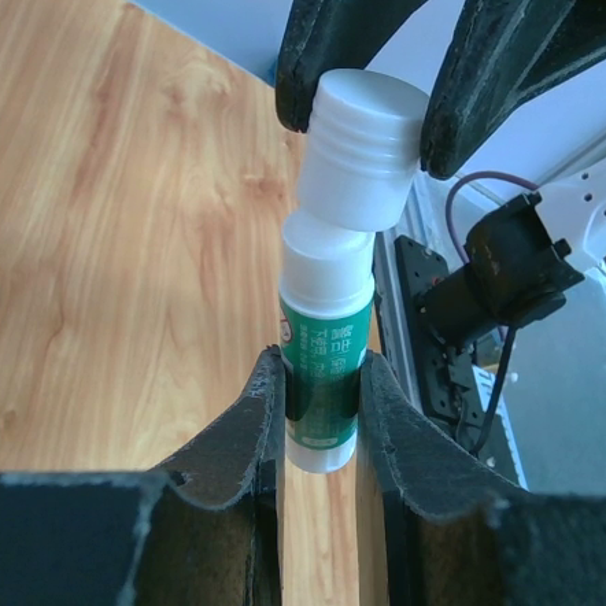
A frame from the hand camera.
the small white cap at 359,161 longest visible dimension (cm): 2.5
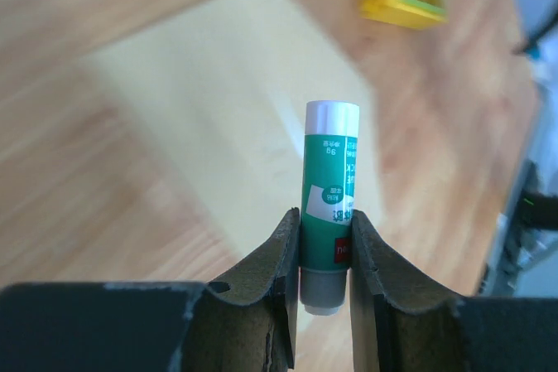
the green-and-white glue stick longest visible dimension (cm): 7.5
